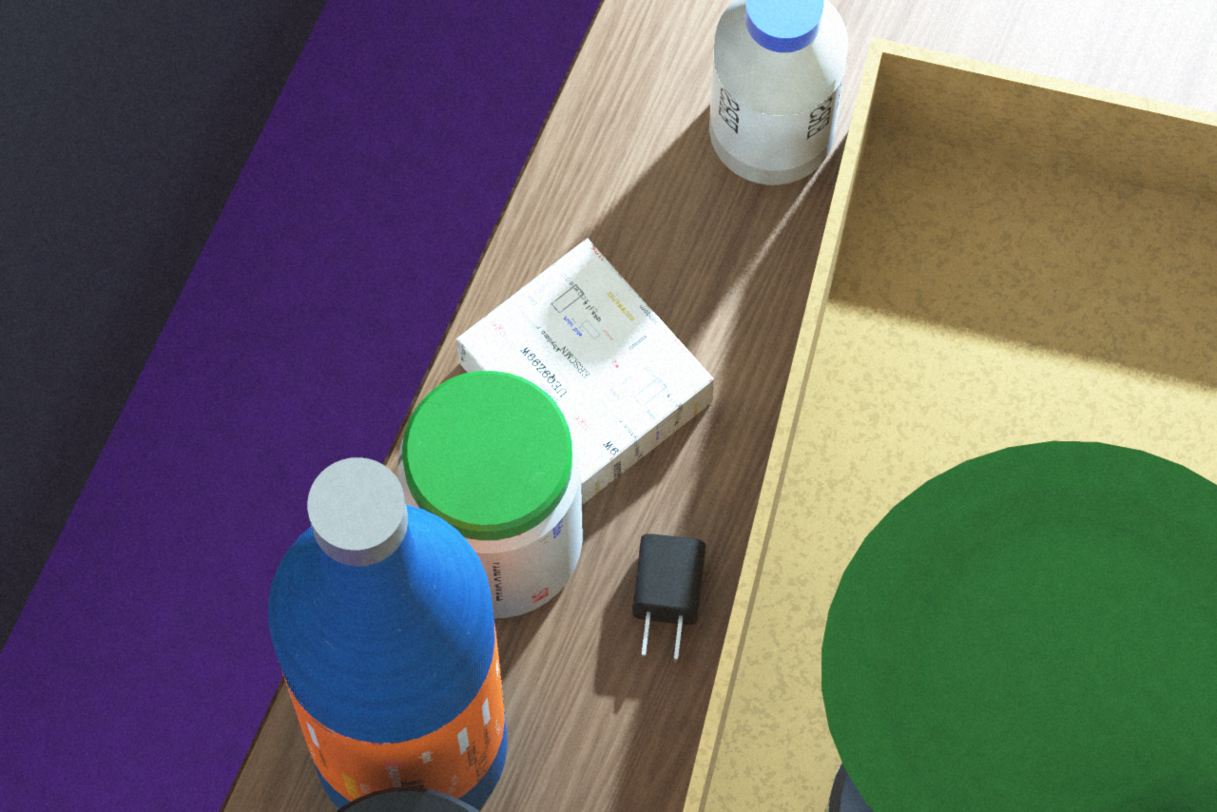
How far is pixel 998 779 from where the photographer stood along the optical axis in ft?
4.231

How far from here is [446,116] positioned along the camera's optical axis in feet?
7.461

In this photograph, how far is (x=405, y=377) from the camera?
87.13 inches

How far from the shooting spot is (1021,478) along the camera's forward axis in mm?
1243

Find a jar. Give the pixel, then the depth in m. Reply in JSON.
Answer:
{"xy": [499, 481], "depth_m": 1.268}

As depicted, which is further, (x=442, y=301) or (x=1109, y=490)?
(x=442, y=301)

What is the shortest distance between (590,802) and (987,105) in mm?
320

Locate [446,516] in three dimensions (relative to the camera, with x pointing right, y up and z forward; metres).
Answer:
(-0.059, -0.040, 1.264)

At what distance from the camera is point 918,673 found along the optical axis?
1.280m

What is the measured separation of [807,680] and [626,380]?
138 millimetres

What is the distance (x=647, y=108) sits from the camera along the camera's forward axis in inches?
56.73

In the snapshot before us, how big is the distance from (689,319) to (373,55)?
0.921 metres

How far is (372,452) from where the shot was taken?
219.6cm

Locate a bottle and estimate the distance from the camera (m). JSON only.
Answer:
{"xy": [776, 87], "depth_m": 1.349}

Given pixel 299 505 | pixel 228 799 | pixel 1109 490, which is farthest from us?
pixel 299 505

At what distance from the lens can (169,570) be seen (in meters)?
2.170

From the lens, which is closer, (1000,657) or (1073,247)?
(1000,657)

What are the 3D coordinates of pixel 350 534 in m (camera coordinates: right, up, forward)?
(-0.079, -0.040, 1.063)

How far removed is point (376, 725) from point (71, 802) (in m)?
0.990
